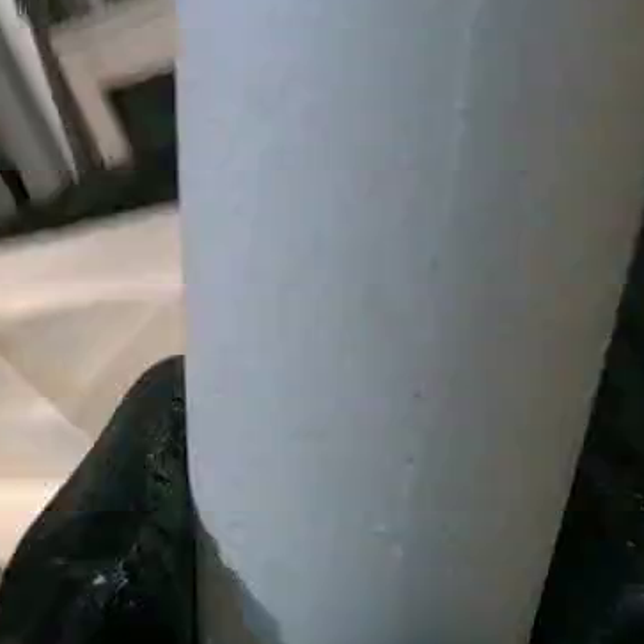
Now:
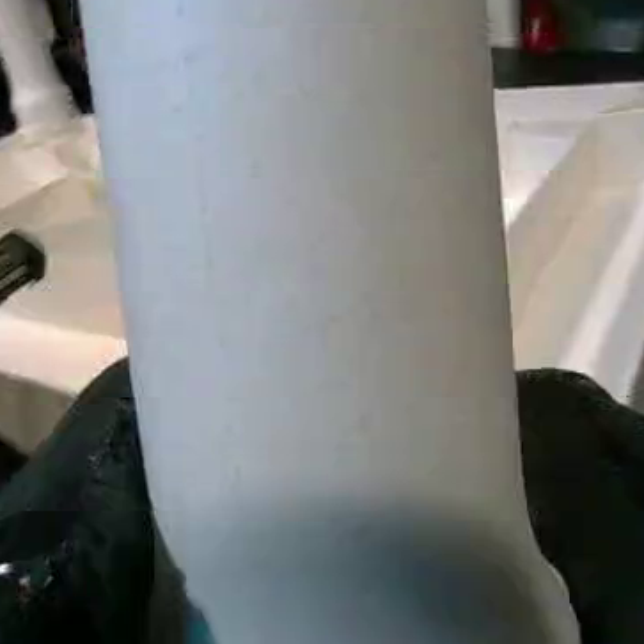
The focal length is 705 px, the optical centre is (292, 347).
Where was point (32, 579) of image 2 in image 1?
on the gripper
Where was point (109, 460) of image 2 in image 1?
on the gripper
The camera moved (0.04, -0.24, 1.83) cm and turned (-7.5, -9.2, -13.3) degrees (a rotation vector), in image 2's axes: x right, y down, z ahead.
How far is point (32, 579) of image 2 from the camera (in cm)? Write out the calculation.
In image 1: it moves with the camera, so can't triangulate
Estimated depth ~ 5.9 cm
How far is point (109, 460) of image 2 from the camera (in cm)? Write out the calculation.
In image 1: it moves with the camera, so can't triangulate
Estimated depth ~ 7.4 cm
